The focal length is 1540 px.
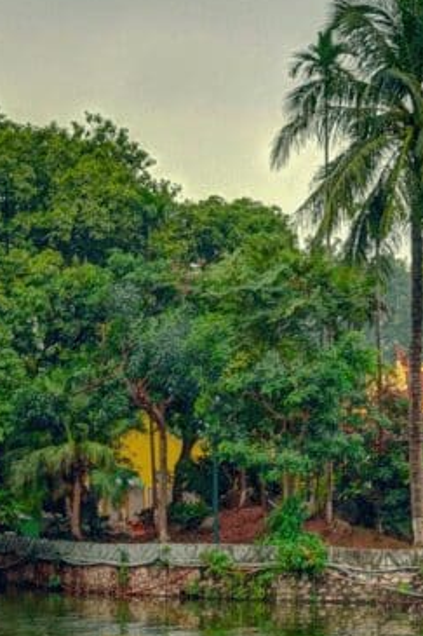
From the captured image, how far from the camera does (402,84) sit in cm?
3290

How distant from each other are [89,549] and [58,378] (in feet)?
14.4

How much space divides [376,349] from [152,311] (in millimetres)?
5956

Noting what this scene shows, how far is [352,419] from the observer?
3995cm

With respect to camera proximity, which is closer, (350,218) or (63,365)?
(350,218)

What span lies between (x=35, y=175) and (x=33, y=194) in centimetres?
68

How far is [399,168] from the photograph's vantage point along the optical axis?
32.2 metres

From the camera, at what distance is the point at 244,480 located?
150ft

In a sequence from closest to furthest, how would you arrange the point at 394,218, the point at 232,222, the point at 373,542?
the point at 394,218, the point at 373,542, the point at 232,222

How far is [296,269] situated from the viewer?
3792 cm

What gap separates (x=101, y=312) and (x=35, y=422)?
3.36m

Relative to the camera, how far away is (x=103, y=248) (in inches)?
1756

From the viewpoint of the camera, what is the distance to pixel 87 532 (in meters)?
44.4

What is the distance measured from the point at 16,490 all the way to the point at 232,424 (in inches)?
251

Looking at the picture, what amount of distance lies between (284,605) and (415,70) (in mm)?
12151

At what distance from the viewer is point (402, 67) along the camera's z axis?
3298cm

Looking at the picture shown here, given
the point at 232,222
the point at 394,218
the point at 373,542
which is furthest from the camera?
the point at 232,222

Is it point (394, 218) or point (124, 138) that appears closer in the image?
point (394, 218)

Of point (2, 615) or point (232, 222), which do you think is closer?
point (2, 615)

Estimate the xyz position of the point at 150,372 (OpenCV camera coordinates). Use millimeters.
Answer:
(-1511, 1340, 38393)

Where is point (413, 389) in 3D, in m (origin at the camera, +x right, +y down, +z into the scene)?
(4.45, 1.58, 33.75)

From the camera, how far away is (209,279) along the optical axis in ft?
130

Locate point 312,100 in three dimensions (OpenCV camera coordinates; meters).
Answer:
(2.39, -5.15, 36.18)
